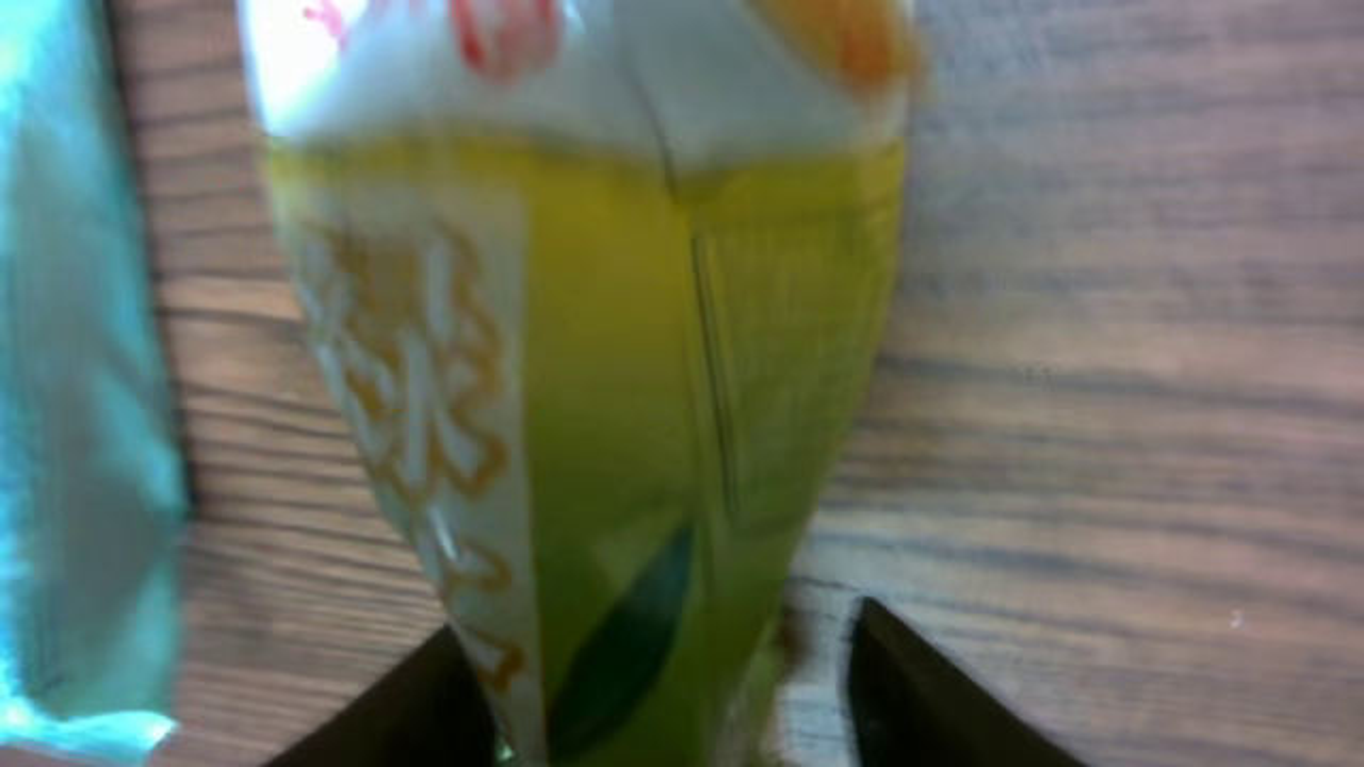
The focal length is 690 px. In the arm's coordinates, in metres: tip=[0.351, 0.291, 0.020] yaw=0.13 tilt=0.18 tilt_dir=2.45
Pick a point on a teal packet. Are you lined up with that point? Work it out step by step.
Teal packet: pixel (92, 471)
Spot straight below the gripper: (695, 535)
Gap right in the image ~ -0.097 m
Gap up in the image ~ 0.014 m
Image right, in the arm's axes = (cos(yaw), sin(yaw)) = (cos(0.13), sin(0.13)) = (0.992, 0.130)
Image up, in the arm's axes = (-sin(yaw), cos(yaw)) = (-0.130, 0.992)
Move = gap right * image right + gap up * image up = -0.097 * (0.992, 0.130) + 0.014 * (-0.130, 0.992) = (-0.098, 0.001) m
New position = tip + move = (0.351, 0.291) + (-0.098, 0.001) = (0.253, 0.292) m
Distance to move = sqrt((-0.098)**2 + 0.001**2) = 0.098 m
Lined up (within 0.02 m)? 0.098 >= 0.02, so no
